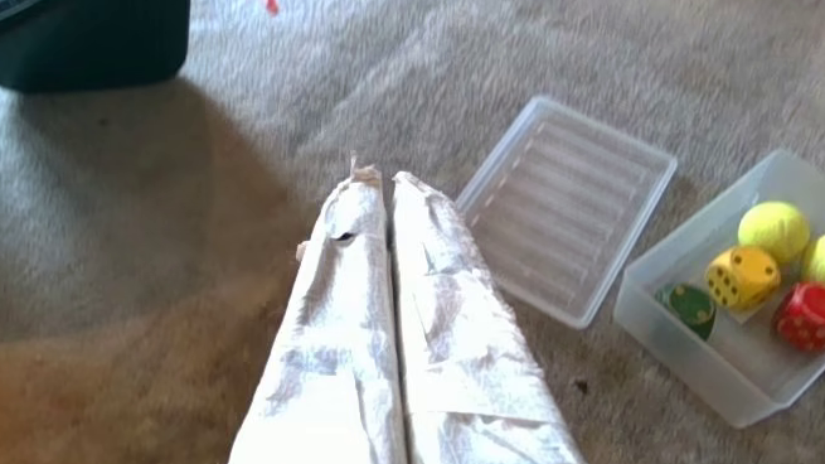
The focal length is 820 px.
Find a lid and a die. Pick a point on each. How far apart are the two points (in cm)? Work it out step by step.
Lid: at (566, 188), depth ≈ 92.9 cm
Die: at (745, 279), depth ≈ 80.6 cm
Gap across the image ≈ 17.1 cm
Depth gap = 92.9 − 80.6 = 12.3 cm
Straight-line distance = √(gap across the image² + depth gap²) = √(17.1² + 12.3²) = 21.1 cm
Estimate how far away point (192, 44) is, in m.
1.070
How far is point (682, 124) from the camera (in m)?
0.995
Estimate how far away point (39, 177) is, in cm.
94.0
